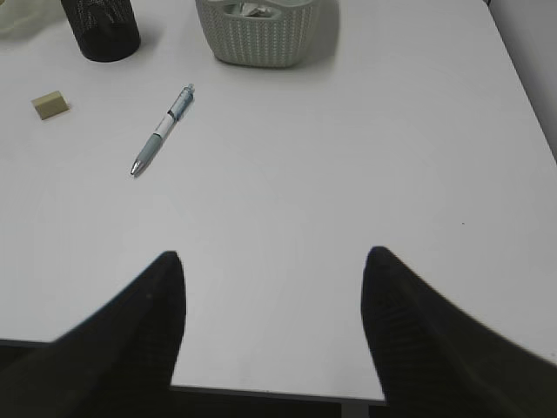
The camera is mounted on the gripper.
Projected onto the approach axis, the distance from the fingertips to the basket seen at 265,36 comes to 42.4 cm.
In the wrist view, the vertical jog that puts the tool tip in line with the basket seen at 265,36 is 3.3 cm up.
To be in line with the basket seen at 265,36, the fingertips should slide 0.4 cm to the left.
